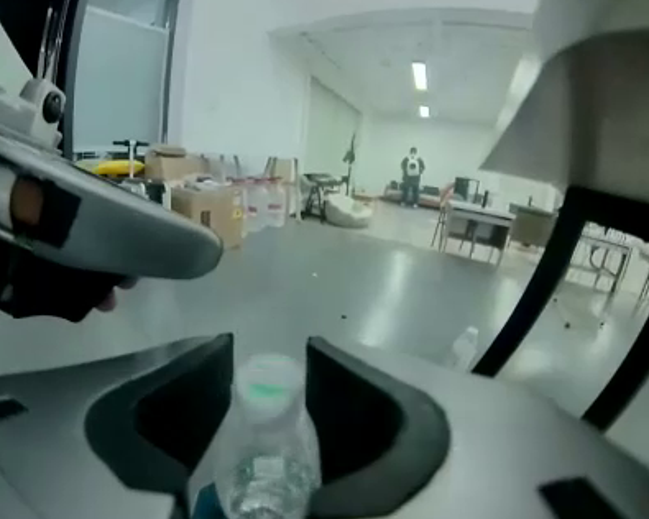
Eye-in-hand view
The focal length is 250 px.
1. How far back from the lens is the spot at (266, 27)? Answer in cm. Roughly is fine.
approx. 218 centimetres
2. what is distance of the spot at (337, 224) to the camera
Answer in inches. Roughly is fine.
approx. 162 inches
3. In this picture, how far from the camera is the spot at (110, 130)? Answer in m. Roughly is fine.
approx. 1.44 metres
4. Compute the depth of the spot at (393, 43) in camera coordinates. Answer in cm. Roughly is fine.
approx. 273 centimetres
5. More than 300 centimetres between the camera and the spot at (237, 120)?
no
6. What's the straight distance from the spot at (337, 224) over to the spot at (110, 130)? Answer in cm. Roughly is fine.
approx. 341 centimetres
